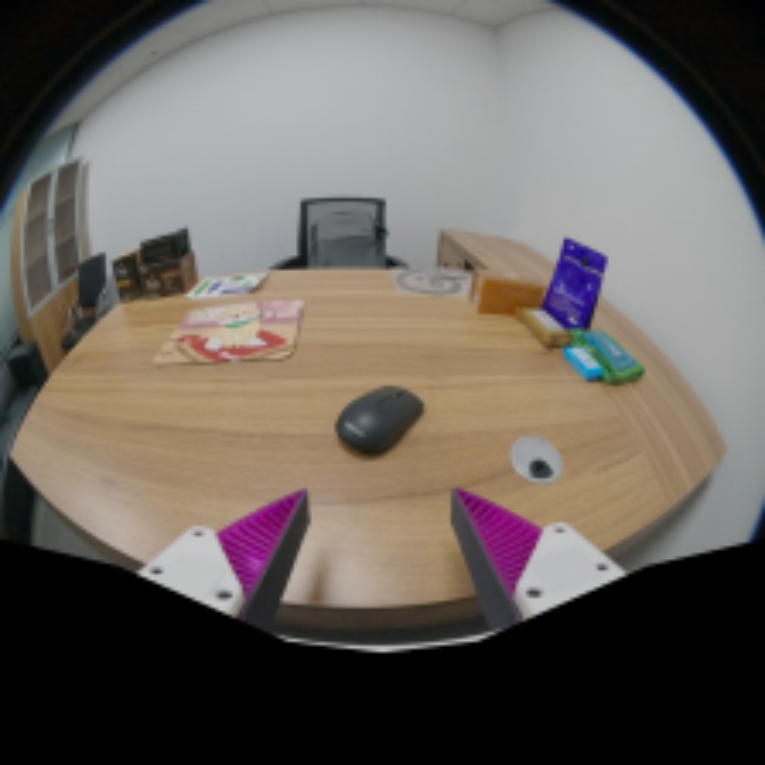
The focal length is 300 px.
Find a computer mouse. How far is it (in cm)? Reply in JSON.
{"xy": [377, 421], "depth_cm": 29.4}
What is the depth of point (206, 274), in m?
1.726
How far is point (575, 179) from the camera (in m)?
0.836
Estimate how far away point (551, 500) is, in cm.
25.5
